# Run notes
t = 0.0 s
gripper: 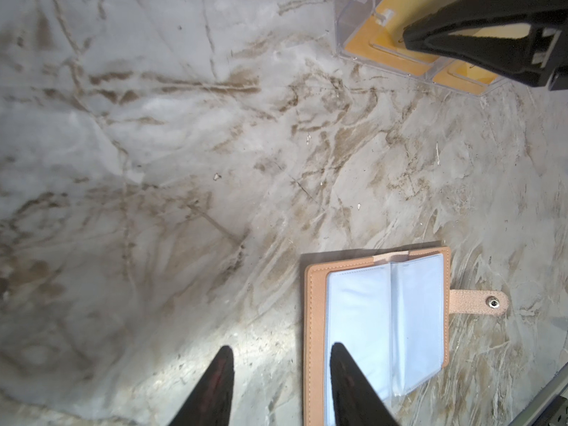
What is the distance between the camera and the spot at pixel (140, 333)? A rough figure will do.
About 106 mm
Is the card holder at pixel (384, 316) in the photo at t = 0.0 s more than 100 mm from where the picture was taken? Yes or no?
Yes
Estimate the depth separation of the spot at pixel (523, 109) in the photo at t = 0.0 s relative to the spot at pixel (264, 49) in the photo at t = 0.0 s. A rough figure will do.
About 181 mm
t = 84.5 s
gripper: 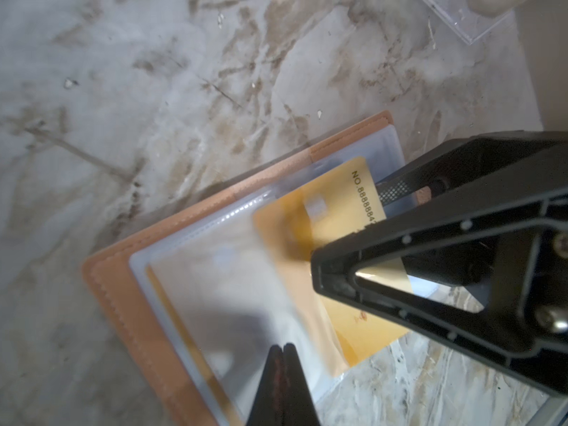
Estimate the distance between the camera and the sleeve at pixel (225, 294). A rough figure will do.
About 96 mm
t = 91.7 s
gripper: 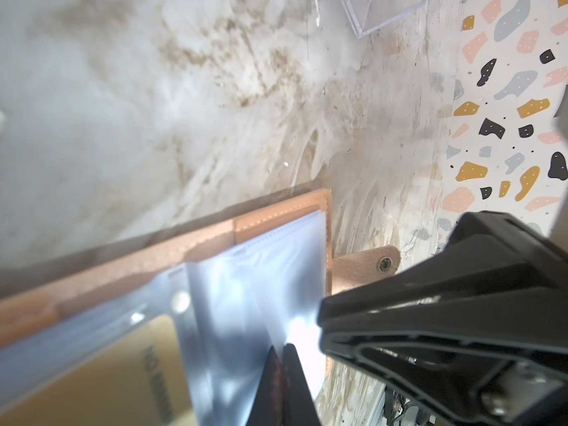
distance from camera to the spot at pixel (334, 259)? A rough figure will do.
About 130 mm
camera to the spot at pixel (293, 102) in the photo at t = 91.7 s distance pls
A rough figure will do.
About 95 mm
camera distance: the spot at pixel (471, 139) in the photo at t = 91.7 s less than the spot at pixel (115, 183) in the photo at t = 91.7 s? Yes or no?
No
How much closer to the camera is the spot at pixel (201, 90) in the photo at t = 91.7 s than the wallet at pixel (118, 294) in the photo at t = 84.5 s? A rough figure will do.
22 mm
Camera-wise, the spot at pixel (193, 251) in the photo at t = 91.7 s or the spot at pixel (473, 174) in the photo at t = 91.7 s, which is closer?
The spot at pixel (193, 251) in the photo at t = 91.7 s
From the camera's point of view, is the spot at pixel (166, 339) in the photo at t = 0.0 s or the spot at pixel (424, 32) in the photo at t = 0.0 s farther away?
The spot at pixel (424, 32) in the photo at t = 0.0 s
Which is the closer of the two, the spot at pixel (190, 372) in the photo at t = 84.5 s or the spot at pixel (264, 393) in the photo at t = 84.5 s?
The spot at pixel (264, 393) in the photo at t = 84.5 s
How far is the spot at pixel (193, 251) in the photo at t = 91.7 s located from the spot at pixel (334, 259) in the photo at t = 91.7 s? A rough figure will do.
About 84 mm
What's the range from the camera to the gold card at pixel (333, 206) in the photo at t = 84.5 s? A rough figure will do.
About 101 mm
